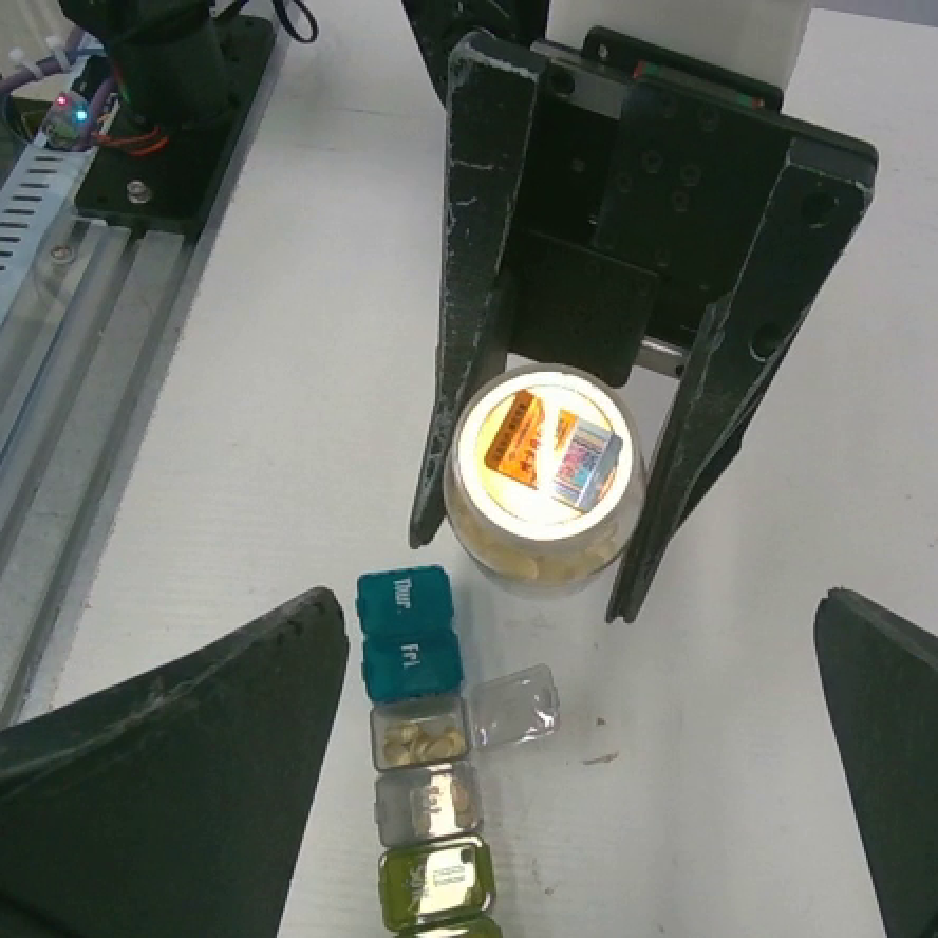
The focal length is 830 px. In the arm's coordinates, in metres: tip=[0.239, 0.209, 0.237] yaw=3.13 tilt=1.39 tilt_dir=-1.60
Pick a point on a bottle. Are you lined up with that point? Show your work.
Bottle: at (541, 476)
Going straight down, the gripper lands at: (518, 811)
Error right in the image ≈ -0.008 m, after correcting for the viewing angle (in raw pixels, the point is right of the landing spot)
Error up in the image ≈ 0.032 m
Image right, in the arm's axes = (cos(yaw), sin(yaw)) = (cos(3.13), sin(3.13)) = (-1.000, 0.012)
Image up, in the arm's axes = (-sin(yaw), cos(yaw)) = (-0.012, -1.000)
Move = error right × image right + error up × image up = -0.008 × (-1.000, 0.012) + 0.032 × (-0.012, -1.000) = (0.008, -0.032) m
Goal = tip + move = (0.239, 0.209) + (0.008, -0.032) = (0.247, 0.177) m
Length of the move = √(0.008² + (-0.032)²) = 0.033 m
Lined up (within 0.02 m)? 0.033 ≥ 0.02, so no
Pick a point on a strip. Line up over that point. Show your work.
Strip: at (423, 814)
Going straight down, the gripper lands at: (518, 811)
Error right in the image ≈ -0.038 m
Error up in the image ≈ -0.005 m
Image right, in the arm's axes = (cos(yaw), sin(yaw)) = (cos(3.13), sin(3.13)) = (-1.000, 0.012)
Image up, in the arm's axes = (-sin(yaw), cos(yaw)) = (-0.012, -1.000)
Move = error right × image right + error up × image up = -0.038 × (-1.000, 0.012) + (-0.005) × (-0.012, -1.000) = (0.038, 0.005) m
Goal = tip + move = (0.239, 0.209) + (0.038, 0.005) = (0.277, 0.214) m
Length of the move = √(0.038² + 0.005²) = 0.038 m
Lined up already (within 0.02 m)? 0.038 ≥ 0.02, so no
